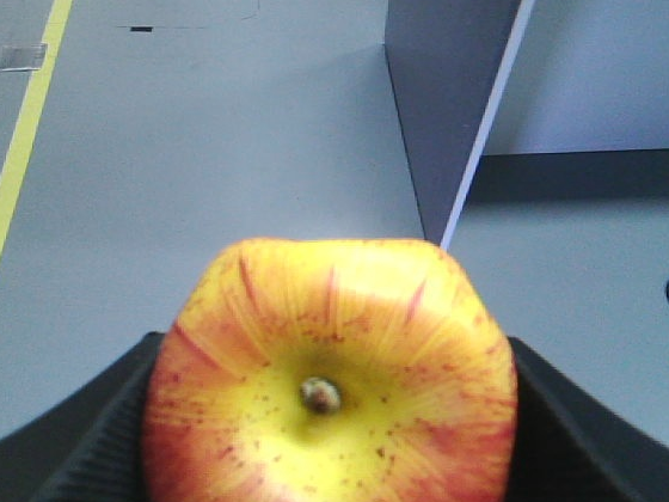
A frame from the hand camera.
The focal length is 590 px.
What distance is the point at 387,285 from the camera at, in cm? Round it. 10
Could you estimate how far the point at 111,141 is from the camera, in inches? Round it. 59
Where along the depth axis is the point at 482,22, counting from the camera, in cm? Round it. 93
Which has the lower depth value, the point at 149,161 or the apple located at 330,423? apple located at 330,423
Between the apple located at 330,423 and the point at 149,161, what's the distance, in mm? 1451
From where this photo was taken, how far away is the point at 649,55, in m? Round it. 1.30
